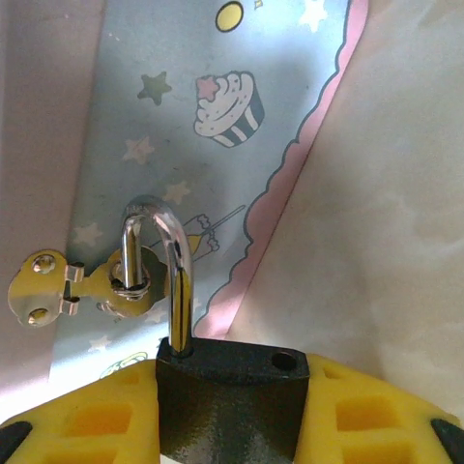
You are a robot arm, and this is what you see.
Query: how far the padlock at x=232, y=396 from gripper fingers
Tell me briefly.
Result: 1.7cm from the fingertips.
